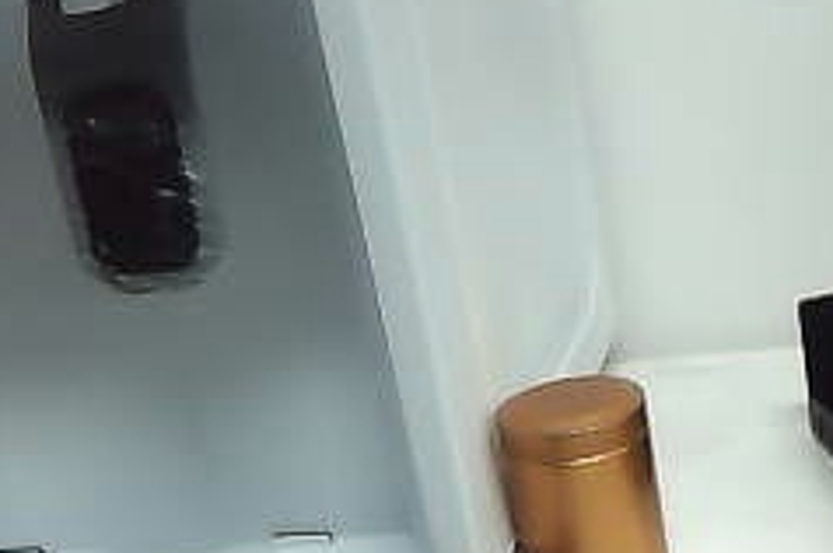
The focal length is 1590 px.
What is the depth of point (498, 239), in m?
0.49
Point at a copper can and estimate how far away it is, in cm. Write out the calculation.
Location: (572, 435)
Edges: (512, 512), (657, 490)
Apparent size = √((657 - 512)² + (512 - 490)²) = 147 px
Real size ≈ 4.3 cm
Depth = focal length · real size / apparent size = 1590 · 4.3 / 147 = 46.5 cm
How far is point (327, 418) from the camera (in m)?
0.48
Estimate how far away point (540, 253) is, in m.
0.53
